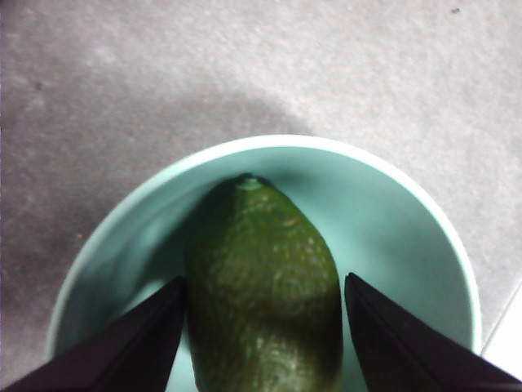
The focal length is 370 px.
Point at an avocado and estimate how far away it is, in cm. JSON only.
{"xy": [263, 293], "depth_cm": 9.6}
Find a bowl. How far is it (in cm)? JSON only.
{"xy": [387, 233], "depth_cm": 12.9}
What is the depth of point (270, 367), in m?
0.092
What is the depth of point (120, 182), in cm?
14.5
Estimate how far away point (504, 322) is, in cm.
18.7
